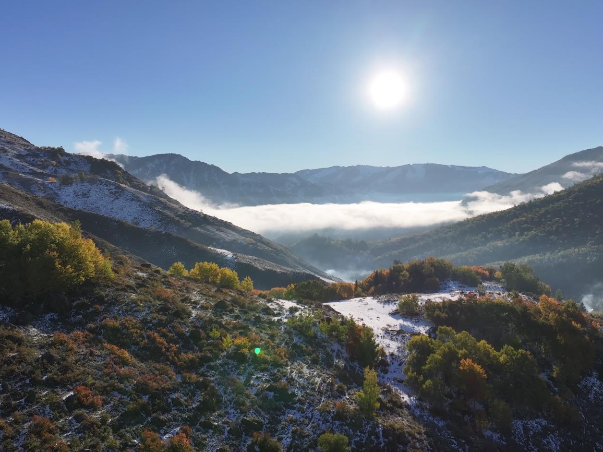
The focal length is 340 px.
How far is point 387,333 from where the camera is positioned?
158ft

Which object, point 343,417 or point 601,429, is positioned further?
point 601,429

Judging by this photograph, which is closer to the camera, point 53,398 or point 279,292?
point 53,398

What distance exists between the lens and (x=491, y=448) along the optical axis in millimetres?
29770

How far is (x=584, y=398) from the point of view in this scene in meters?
38.4

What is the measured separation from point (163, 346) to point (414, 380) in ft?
85.5

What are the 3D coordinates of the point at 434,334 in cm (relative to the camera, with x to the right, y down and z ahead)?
(1976, 1610, 4926)

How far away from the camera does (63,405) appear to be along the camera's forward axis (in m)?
21.0

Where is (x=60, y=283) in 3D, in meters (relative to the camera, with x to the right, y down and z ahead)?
(-21.32, 5.20, 31.55)

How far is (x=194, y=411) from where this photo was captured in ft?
83.2

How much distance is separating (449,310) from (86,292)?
49369 mm

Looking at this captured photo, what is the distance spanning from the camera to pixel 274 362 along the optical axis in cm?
3413

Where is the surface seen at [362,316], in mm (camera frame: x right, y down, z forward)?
(9963, 14768, 54579)

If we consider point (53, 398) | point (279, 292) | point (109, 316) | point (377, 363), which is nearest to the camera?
point (53, 398)

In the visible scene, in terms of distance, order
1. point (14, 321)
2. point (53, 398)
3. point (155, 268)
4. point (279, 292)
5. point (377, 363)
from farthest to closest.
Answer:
point (279, 292) → point (155, 268) → point (377, 363) → point (14, 321) → point (53, 398)

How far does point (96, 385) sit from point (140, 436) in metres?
5.03

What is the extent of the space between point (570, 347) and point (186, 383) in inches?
1826

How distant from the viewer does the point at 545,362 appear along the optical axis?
42.1 m

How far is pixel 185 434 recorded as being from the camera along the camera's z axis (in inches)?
887

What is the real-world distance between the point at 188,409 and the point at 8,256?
20.6 m

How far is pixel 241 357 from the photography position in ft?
108

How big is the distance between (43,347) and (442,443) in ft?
106

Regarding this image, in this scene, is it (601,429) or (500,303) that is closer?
(601,429)
